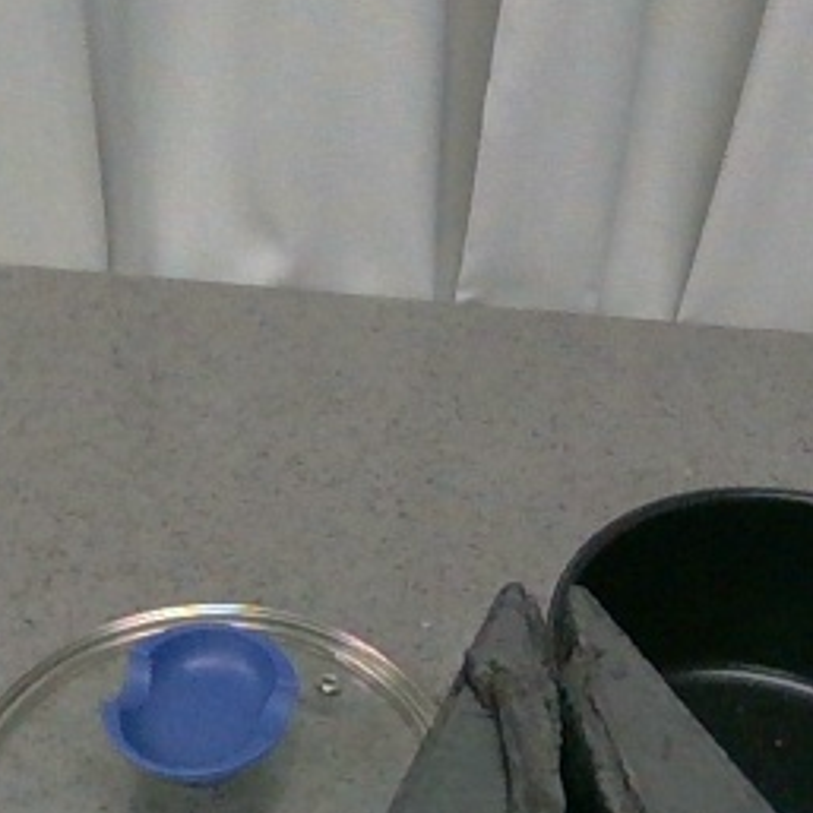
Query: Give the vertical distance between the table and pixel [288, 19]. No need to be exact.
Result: Relative to the table, the height of pixel [288, 19] is 15 cm.
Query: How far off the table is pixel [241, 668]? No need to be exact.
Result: Relative to the table, the height of pixel [241, 668] is 5 cm.
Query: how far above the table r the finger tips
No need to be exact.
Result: To bring its tips level with the table, the hand must descend 28 cm.
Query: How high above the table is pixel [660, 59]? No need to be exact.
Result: Measured up from the table, pixel [660, 59] is at 15 cm.
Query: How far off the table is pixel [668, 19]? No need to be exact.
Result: Relative to the table, the height of pixel [668, 19] is 17 cm.
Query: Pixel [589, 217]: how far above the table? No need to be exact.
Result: Measured up from the table, pixel [589, 217] is at 6 cm.
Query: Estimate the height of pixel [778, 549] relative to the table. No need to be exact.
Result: Pixel [778, 549] is 7 cm above the table.
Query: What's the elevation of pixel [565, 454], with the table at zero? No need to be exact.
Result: Relative to the table, the height of pixel [565, 454] is 0 cm.
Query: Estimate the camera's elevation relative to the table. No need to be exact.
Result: The lens's height over the table is 35 cm.
